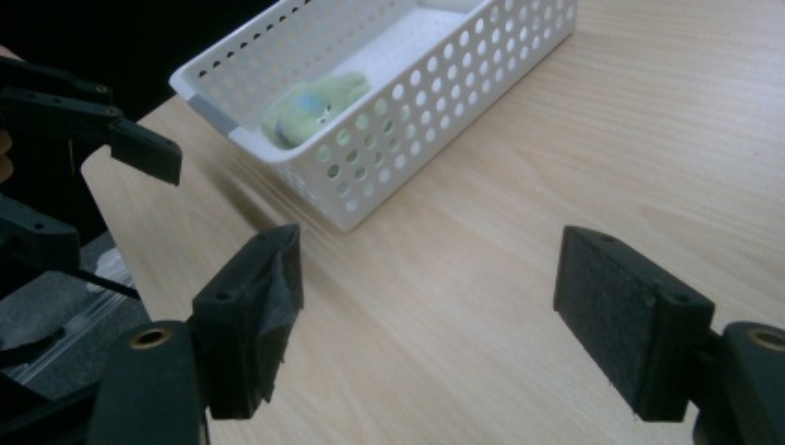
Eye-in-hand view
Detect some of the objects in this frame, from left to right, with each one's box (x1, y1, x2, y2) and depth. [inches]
1. white plastic basket: [170, 0, 576, 230]; 9.7 in
2. green plush toy: [261, 72, 370, 148]; 11.9 in

